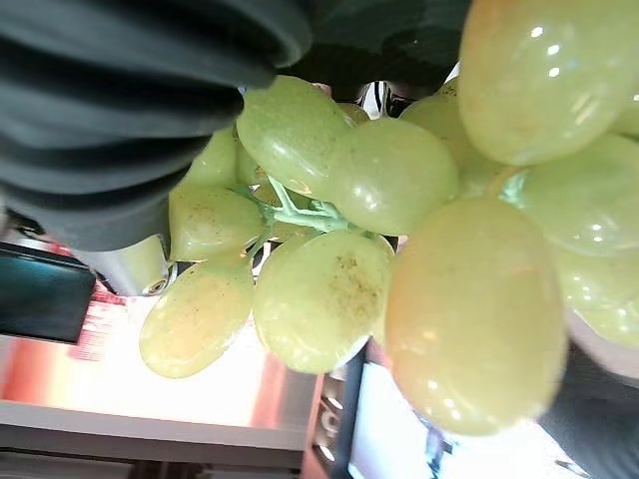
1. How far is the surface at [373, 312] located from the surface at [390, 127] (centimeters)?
It's about 4.4 centimeters.
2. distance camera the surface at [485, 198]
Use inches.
Somewhere near 2.9 inches.
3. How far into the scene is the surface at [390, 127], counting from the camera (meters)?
0.072 meters, roughly.
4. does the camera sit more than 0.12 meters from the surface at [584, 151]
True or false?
False
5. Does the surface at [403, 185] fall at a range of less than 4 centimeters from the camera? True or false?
False
